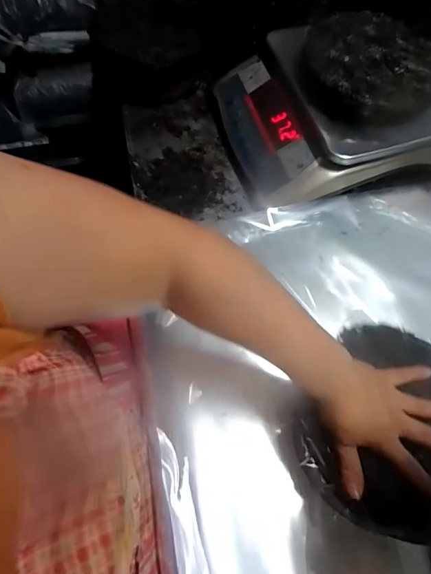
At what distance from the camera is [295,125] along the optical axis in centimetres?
55.6

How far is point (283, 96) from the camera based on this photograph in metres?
0.565

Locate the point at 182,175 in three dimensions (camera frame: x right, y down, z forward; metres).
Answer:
(-0.052, -0.176, 0.588)

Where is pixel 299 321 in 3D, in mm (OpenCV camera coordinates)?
(72, 28, 329)

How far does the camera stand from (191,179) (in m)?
0.587

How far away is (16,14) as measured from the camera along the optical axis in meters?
0.935

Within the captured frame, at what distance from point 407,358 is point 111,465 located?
31.3 cm

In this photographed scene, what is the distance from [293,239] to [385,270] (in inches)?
5.26

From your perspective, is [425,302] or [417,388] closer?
[417,388]

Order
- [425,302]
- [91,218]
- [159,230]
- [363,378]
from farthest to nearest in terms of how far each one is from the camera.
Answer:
[425,302], [363,378], [159,230], [91,218]

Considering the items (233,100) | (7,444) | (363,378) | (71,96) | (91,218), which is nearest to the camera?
(7,444)

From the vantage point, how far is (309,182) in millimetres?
532

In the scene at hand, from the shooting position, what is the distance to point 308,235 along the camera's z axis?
539mm

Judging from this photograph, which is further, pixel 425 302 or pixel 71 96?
pixel 71 96

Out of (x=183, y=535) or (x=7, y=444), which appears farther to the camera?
(x=183, y=535)

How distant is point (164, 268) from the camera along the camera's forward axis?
272 millimetres

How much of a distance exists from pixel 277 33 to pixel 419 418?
59.7 cm

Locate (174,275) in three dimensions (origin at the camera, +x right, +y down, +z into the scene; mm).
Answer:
(-29, -9, 276)

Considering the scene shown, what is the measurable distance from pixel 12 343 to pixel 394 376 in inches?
14.47

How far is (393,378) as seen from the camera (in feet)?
1.342

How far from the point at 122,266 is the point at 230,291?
8.6cm

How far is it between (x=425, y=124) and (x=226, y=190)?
0.970 ft

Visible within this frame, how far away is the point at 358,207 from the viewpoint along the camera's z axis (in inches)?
22.01
